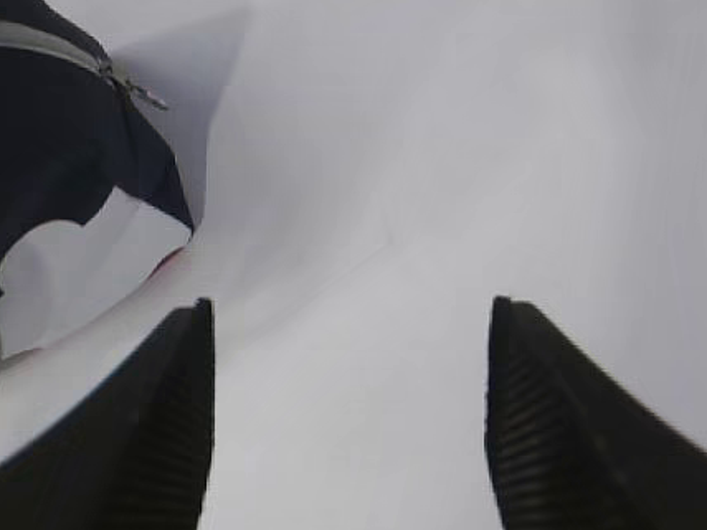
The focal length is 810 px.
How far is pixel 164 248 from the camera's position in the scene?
443 mm

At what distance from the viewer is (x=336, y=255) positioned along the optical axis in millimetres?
457

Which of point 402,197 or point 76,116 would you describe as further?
point 402,197

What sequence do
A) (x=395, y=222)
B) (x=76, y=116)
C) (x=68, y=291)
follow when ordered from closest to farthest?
(x=76, y=116) → (x=68, y=291) → (x=395, y=222)

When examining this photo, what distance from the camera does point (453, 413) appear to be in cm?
43.7

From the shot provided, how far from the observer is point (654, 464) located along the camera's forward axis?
79mm

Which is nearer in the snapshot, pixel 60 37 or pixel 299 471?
pixel 60 37

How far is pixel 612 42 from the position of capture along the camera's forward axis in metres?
0.461

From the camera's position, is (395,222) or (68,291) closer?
(68,291)

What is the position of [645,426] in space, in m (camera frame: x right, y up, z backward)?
(0.030, -0.017, -0.087)

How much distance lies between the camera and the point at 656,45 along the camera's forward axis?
45.9cm

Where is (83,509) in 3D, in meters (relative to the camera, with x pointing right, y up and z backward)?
(-0.023, -0.021, -0.072)

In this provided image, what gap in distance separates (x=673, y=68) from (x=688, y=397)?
182 mm

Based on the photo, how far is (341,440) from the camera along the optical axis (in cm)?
44.0

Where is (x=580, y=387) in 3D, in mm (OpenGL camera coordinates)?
(26, -14, -94)

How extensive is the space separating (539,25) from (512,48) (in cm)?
2.1

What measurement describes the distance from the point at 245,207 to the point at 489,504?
0.206 m

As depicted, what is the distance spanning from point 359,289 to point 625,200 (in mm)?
155

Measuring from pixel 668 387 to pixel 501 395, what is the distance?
0.351m

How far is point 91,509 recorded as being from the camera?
7.2cm

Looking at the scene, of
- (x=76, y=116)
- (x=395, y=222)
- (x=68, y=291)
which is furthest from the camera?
(x=395, y=222)

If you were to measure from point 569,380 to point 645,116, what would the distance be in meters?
0.396

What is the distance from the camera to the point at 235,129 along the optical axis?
0.474m
